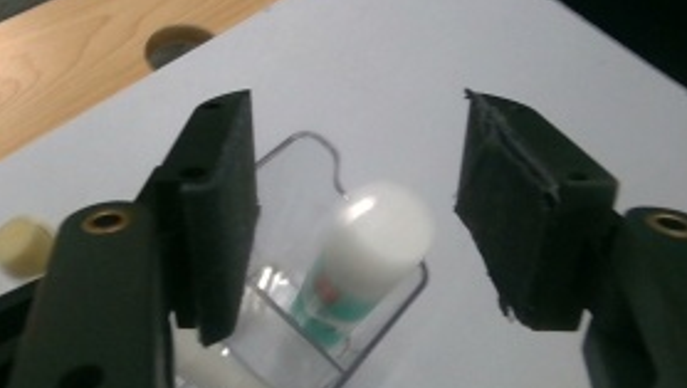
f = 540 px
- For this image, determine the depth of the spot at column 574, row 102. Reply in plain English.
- The camera is 365 mm from the spot at column 574, row 102.
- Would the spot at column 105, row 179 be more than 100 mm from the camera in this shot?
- Yes
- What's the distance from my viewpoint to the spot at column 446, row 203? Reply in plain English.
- Maybe 294 mm.
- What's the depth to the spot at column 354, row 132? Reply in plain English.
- About 305 mm from the camera.
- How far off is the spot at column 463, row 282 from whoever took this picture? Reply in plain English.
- Looks like 272 mm.
